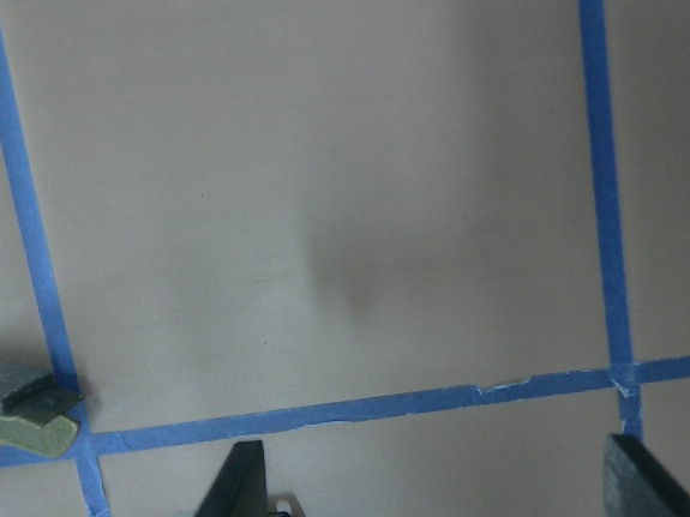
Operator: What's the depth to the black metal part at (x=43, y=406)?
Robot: Depth: 8.8 inches.
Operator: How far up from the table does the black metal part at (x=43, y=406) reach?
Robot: It's 1.1 inches tall.
